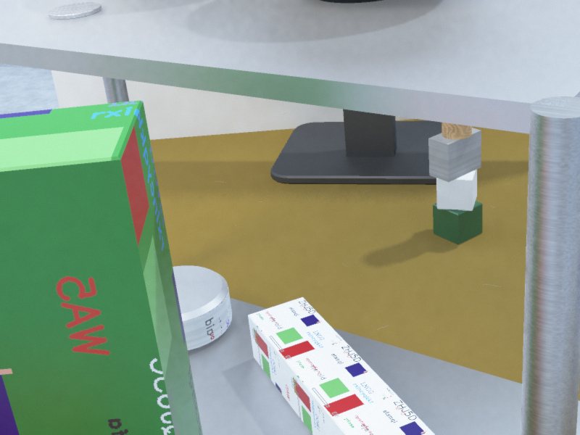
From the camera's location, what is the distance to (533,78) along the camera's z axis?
0.26 meters

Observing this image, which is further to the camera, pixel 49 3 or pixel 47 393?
pixel 49 3

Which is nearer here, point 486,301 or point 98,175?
point 98,175

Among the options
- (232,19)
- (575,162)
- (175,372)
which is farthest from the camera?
(232,19)

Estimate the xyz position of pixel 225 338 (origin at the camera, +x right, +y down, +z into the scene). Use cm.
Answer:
(-5.1, 9.6, 68.9)

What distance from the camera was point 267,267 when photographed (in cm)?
80.3

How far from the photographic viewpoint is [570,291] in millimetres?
256

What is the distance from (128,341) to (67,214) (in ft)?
0.16

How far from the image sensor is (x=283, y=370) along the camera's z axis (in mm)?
597

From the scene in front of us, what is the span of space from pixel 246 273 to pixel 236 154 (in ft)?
0.97

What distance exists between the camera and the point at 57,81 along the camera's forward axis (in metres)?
1.10

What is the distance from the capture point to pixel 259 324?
24.84 inches

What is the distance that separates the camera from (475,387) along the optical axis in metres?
0.60

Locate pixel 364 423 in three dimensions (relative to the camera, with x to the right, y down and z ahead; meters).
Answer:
(0.045, 0.124, 0.524)

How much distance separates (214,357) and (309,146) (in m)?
0.42

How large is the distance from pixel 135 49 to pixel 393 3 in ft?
0.36

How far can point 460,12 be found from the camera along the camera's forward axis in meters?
0.34
